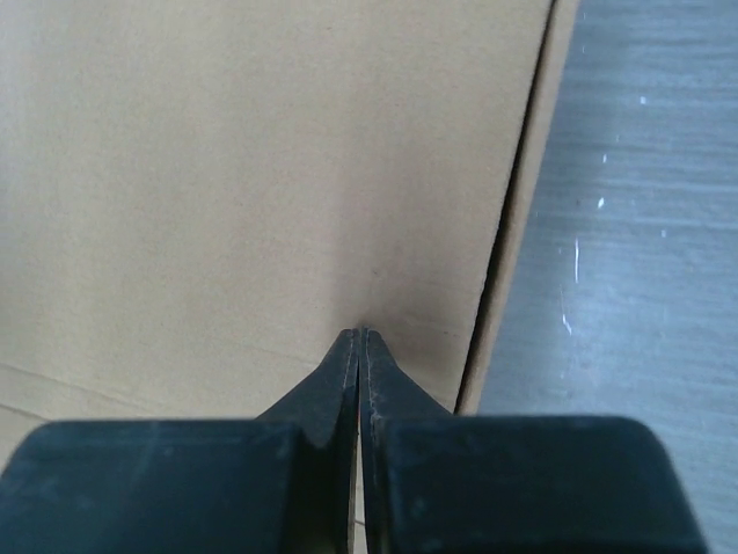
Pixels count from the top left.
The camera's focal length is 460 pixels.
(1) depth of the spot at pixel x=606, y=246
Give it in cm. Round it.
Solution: 18 centimetres
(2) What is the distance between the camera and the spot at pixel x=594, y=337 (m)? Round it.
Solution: 0.19 metres
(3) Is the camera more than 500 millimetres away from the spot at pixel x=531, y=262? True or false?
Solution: false
